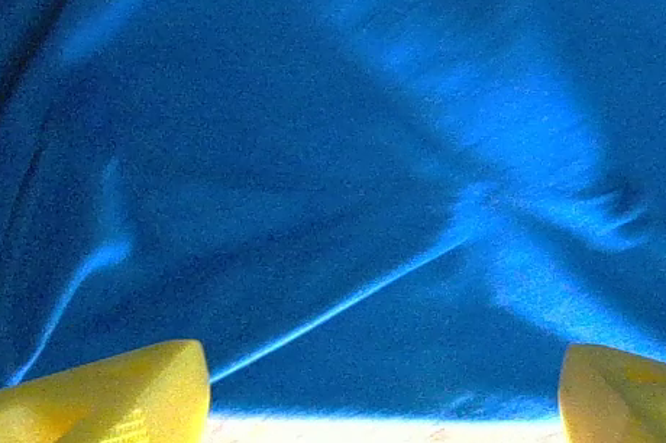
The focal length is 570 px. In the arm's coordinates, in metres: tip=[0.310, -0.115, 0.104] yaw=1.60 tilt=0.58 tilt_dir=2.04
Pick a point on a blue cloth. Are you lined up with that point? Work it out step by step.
Blue cloth: pixel (390, 107)
Going straight down, the gripper lands at: (236, 221)
Offset right in the picture ≈ 0.052 m
Offset up in the picture ≈ 0.029 m
Picture right, in the arm's axes = (cos(yaw), sin(yaw)) = (cos(1.60), sin(1.60)) = (-0.029, 1.000)
Picture up, in the arm's axes = (-sin(yaw), cos(yaw)) = (-1.000, -0.029)
Move = offset right × picture right + offset up × picture up = 0.052 × (-0.029, 1.000) + 0.029 × (-1.000, -0.029) = (-0.031, 0.051) m
New position = tip + move = (0.310, -0.115) + (-0.031, 0.051) = (0.279, -0.064) m
Distance to move = √((-0.031)² + 0.051²) = 0.060 m
Lined up (within 0.02 m)? 0.060 ≥ 0.02, so no
